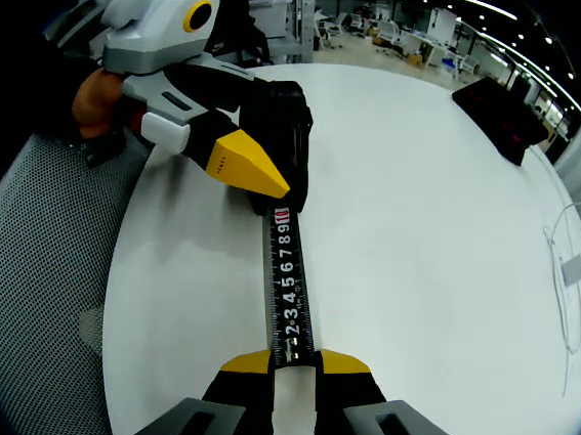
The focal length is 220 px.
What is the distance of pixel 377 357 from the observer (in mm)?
110

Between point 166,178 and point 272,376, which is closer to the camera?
point 272,376

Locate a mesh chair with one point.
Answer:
[38,320]

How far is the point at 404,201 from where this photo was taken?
175mm

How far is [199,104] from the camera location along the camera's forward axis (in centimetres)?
12.7

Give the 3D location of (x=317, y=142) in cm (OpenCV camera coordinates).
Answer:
(2.7, -7.8, 21.6)

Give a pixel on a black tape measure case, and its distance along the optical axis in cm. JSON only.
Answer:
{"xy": [285, 137], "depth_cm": 13.8}

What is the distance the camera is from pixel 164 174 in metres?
0.206

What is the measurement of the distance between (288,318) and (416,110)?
34.7 cm

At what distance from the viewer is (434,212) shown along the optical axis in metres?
0.169

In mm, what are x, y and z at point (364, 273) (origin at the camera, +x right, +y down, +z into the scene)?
(51, 38, 141)

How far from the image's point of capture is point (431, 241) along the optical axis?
0.503 ft

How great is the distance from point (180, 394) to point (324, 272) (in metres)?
0.135

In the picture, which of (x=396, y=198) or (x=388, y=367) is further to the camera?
(x=396, y=198)

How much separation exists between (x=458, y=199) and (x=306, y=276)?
0.180 meters

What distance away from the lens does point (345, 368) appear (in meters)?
0.075

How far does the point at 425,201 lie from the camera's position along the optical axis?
0.175 m

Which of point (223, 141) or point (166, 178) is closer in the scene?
point (223, 141)

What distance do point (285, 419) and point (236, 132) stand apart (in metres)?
0.185
